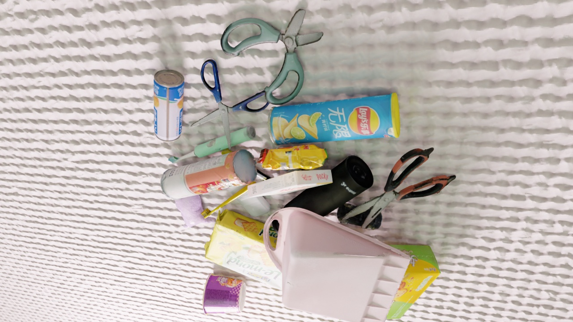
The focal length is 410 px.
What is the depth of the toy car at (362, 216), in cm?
83.3
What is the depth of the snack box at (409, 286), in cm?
88.7
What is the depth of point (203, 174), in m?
0.798
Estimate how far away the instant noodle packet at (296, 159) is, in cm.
71.9
